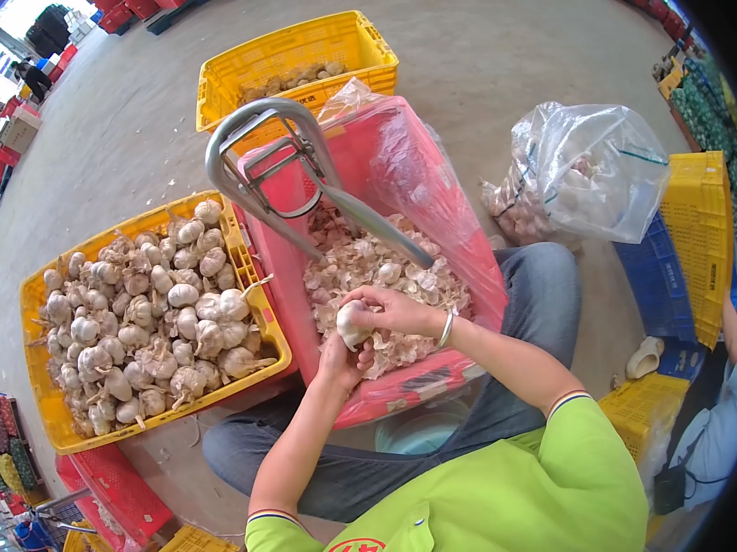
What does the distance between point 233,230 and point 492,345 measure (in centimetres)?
48.7

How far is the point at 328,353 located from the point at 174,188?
106.8cm

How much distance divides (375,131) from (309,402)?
0.57 metres

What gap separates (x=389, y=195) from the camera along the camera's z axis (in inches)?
25.41

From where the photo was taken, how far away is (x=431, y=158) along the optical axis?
1.796 ft

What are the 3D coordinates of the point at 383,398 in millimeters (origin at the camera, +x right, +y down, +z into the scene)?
(30, 223, 482)

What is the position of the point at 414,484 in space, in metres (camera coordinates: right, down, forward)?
(0.074, 0.298, 0.324)

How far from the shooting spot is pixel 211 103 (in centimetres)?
67.0

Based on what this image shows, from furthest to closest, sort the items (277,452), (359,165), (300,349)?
(359,165)
(300,349)
(277,452)

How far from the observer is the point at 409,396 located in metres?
0.48

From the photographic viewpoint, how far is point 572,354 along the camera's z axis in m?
0.34

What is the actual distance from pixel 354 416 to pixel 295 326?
204 mm

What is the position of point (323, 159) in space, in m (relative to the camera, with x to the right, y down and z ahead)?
(-0.057, -0.154, 0.350)

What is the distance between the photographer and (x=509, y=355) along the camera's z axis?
0.33 m

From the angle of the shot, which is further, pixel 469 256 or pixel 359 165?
pixel 359 165

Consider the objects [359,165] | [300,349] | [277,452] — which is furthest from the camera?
[359,165]

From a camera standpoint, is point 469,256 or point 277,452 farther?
point 469,256

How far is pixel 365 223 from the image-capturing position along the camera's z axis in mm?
310

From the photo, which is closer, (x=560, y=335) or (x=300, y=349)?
(x=560, y=335)

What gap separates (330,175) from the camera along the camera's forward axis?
399 mm

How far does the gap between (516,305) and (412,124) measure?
433 mm

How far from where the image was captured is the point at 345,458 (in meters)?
0.41

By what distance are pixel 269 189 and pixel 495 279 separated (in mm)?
520
